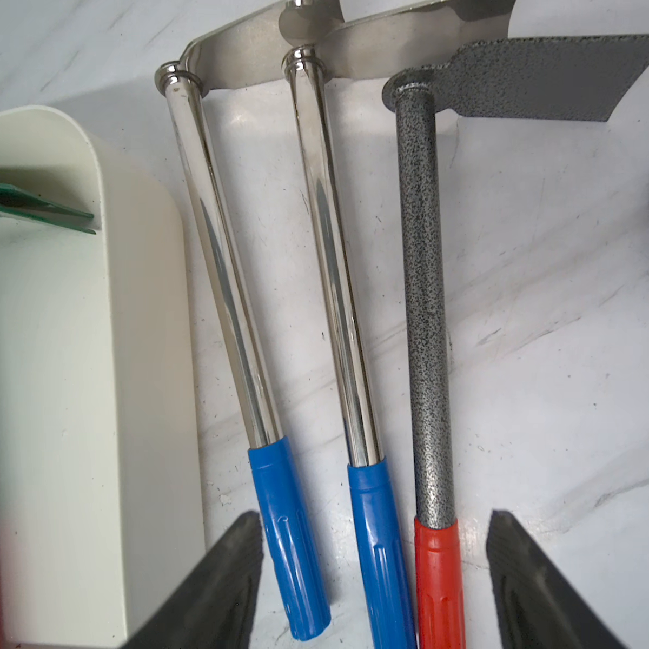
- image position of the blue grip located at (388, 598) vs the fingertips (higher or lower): lower
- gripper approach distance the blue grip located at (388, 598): 0.060 m
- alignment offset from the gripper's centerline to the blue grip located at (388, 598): right: 0.006 m, then down: 0.139 m
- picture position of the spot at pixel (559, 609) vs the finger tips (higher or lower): lower
